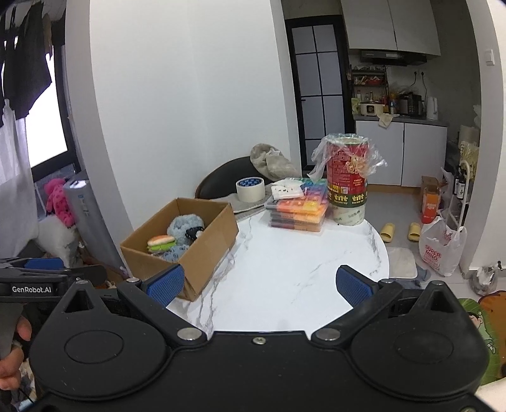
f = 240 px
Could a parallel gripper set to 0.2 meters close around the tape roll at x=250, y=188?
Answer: yes
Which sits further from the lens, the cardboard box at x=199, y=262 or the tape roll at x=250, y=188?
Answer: the tape roll
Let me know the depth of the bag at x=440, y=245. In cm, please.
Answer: 107.0 centimeters
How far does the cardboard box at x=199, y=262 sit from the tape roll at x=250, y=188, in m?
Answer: 0.337 meters
